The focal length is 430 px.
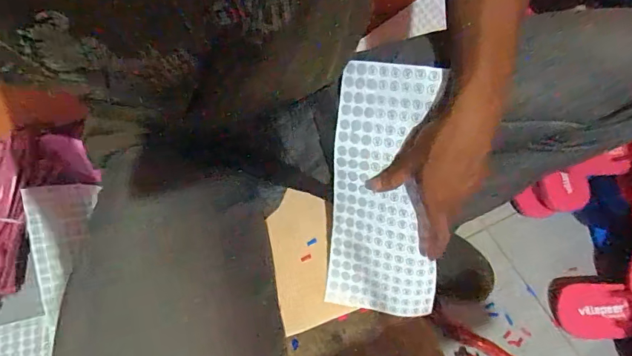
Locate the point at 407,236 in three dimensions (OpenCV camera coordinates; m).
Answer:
(0.095, 0.061, 0.442)

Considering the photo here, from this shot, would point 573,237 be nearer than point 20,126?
No

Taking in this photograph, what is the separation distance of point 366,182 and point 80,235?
423 mm

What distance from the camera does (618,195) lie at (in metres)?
0.599

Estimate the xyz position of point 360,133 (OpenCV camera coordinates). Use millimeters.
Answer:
(45, -45, 433)

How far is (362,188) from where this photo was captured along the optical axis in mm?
453

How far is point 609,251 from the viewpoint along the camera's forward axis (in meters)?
0.613

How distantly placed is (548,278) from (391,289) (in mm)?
303

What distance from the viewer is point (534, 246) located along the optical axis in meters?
0.658

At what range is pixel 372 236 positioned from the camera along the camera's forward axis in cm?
46.4

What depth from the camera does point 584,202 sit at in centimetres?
63.8

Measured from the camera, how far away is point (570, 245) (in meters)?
0.659

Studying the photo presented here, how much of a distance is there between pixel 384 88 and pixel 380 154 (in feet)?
0.214

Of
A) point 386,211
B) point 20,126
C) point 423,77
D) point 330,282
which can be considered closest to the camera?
point 423,77

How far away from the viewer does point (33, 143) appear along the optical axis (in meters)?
0.580

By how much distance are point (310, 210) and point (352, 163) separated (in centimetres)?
11.9

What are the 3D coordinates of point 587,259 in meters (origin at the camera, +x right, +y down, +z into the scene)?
(0.413, 0.124, 0.646)

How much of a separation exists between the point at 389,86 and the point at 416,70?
30mm

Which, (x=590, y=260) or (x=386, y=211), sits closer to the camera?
(x=386, y=211)

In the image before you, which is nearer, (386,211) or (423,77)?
(423,77)

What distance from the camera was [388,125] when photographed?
1.370 ft

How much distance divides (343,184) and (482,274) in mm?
263

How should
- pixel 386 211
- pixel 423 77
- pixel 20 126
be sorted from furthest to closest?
pixel 20 126 > pixel 386 211 > pixel 423 77
